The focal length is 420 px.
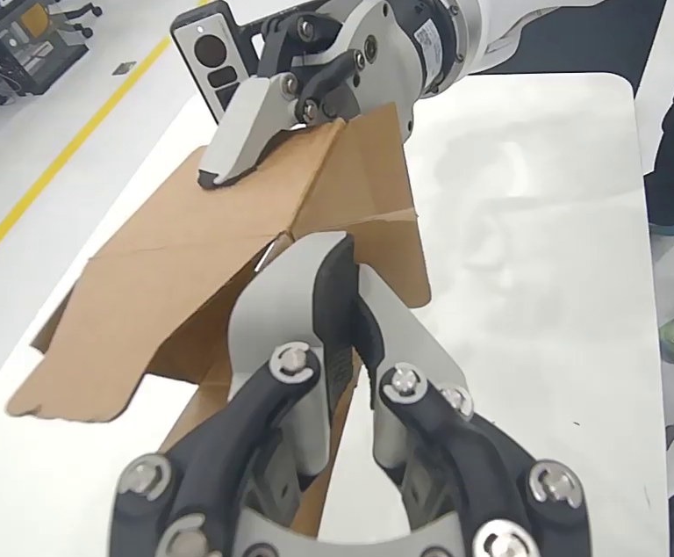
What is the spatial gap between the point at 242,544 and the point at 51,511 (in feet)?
1.29

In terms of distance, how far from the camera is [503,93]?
47.2cm

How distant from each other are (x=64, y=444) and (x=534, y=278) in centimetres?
43.8

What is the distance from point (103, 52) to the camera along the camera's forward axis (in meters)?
2.49

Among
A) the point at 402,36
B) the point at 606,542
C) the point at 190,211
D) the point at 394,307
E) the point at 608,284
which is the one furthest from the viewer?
the point at 608,284

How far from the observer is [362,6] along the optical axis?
0.18m

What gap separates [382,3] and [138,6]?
11.276 feet

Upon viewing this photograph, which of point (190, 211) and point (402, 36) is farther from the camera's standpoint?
point (402, 36)

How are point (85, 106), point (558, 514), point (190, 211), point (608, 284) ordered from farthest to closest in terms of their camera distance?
1. point (85, 106)
2. point (608, 284)
3. point (190, 211)
4. point (558, 514)

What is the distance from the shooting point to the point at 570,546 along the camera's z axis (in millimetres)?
61

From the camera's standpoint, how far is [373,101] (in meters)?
0.20

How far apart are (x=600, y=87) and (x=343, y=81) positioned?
411 millimetres

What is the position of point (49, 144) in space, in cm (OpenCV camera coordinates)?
(-139.8, -64.9, 200.2)

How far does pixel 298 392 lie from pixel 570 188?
0.39m

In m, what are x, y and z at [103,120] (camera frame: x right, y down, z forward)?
(-1.133, -0.762, 2.001)

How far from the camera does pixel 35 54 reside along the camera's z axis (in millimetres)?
2318

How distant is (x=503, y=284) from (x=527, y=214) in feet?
0.26

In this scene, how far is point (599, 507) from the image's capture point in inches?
9.82

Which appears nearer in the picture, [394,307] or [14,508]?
[394,307]

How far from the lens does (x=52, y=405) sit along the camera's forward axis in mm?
103

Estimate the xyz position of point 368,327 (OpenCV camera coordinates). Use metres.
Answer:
(0.008, 0.012, 0.106)

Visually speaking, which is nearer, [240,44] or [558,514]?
[558,514]

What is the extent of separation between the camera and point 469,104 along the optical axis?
47.6cm
